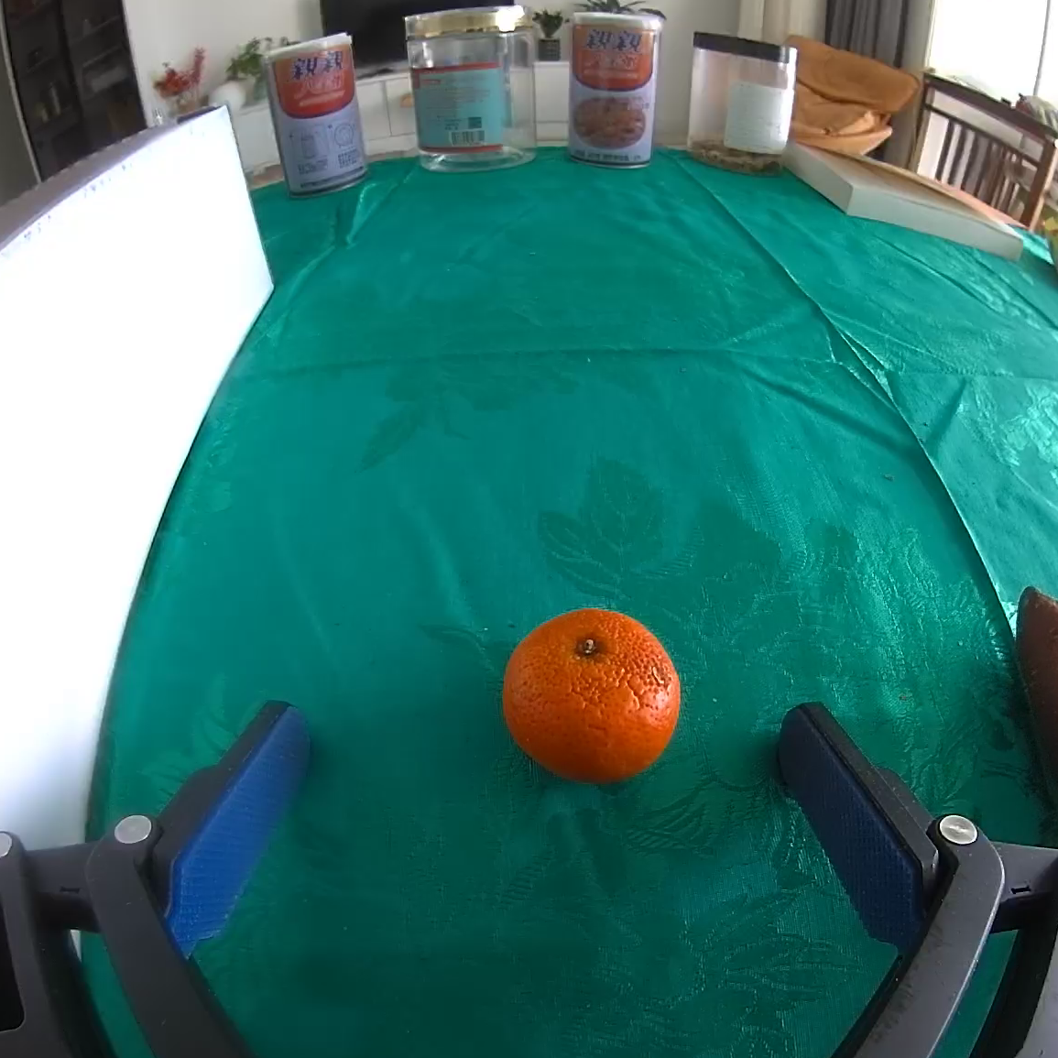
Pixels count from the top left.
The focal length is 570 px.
Q: To tow the flat box located at column 905, row 199 toward the nearer side edge of the picture, do you pull it right?
A: yes
Q: If someone said the orange mandarin located at column 592, row 695 is farther from the camera than the plastic jar located at column 740, row 98, would they be right or wrong?
A: wrong
Q: Is the plastic jar located at column 740, row 98 lost if only the right half of the frame is kept?
A: no
Q: Applying a synthetic depth-of-field filter focused right near the lens, which would lose less detail, the plastic jar located at column 740, row 98 or the orange mandarin located at column 592, row 695?
A: the orange mandarin
Q: In a coordinate system for this image where y increases upward, would the plastic jar located at column 740, row 98 get a lower y value than the orange mandarin located at column 592, row 695?
A: no
